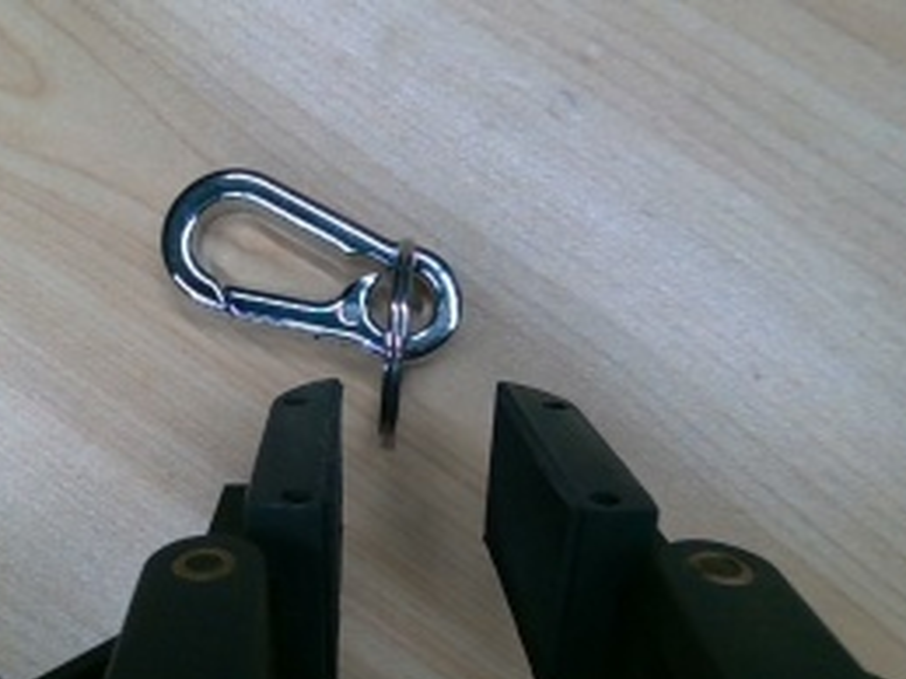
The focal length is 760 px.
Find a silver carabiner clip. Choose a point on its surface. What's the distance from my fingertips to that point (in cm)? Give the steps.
Where the fingertips would meet: pixel (415, 464), depth: about 11.2 cm
Silver carabiner clip: pixel (229, 190), depth: about 12.2 cm
Forward = object depth - fingertip depth = 12.2 - 11.2 = 1.0 cm
Right of the fingertips: about -2.9 cm
Down from the fingertips: about -4.3 cm
Straight-line distance = sqrt(forward^2 + right^2 + down^2) = sqrt(1.0^2 + (-2.9)^2 + (-4.3)^2) = 5.3 cm
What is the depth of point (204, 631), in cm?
6.2
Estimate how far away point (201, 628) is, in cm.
6.3
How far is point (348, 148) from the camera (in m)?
0.12
